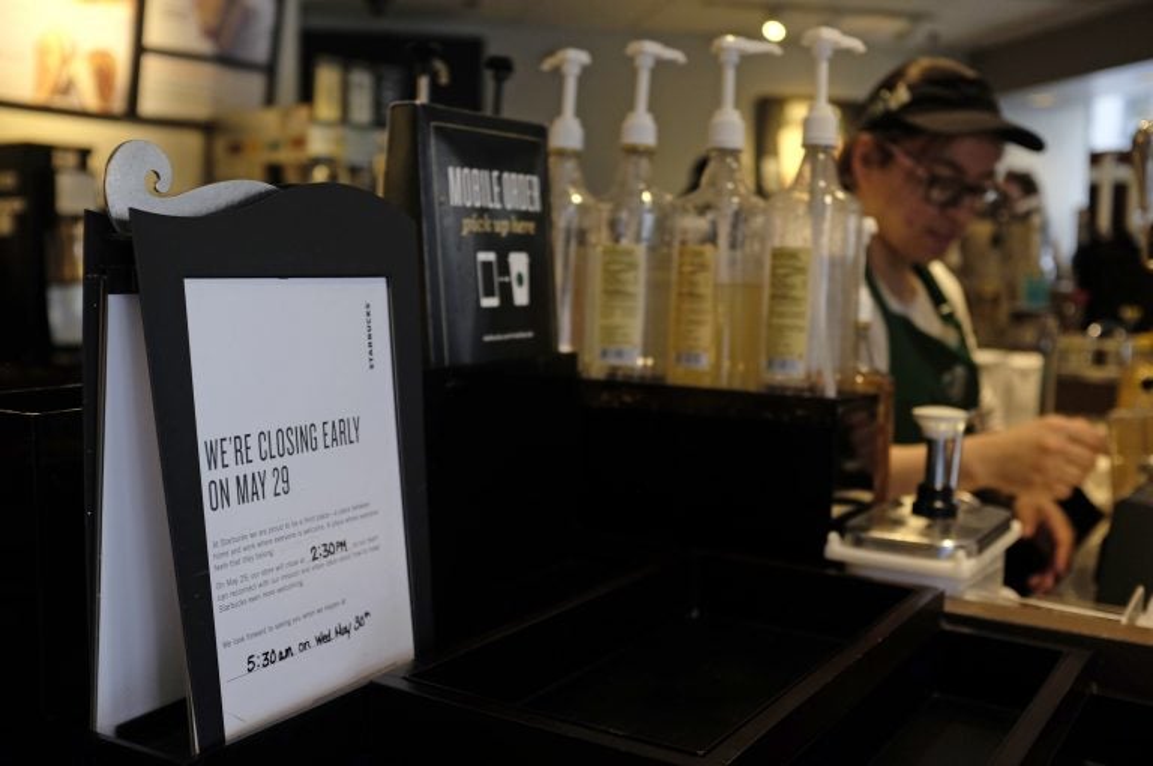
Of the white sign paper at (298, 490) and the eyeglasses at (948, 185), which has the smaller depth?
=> The white sign paper
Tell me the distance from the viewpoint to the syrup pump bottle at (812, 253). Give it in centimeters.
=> 156.2 cm
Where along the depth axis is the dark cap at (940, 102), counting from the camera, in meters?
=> 2.317 m
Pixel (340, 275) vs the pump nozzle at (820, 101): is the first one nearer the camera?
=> Yes
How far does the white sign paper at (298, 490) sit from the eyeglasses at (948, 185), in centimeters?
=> 133.7 cm
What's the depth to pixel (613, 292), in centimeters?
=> 159.8 cm
